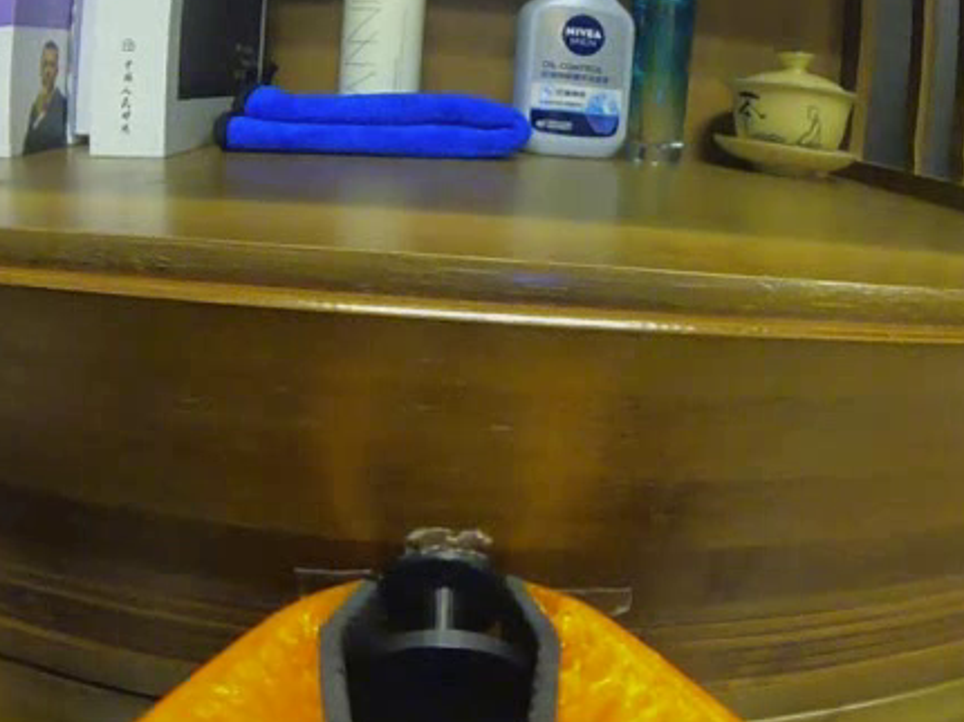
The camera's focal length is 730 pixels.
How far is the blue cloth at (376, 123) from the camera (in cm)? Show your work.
Physical size ~ 13.3 cm
Endpoints: (230, 116), (528, 131)
Apparent size = sqrt((528 - 230)**2 + (131 - 116)**2) = 298 px
Depth = focal length * physical size / apparent size = 730 * 13.3 / 298 = 32.6 cm
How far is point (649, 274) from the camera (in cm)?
15.0
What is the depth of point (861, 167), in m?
0.426
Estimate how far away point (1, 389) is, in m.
0.145
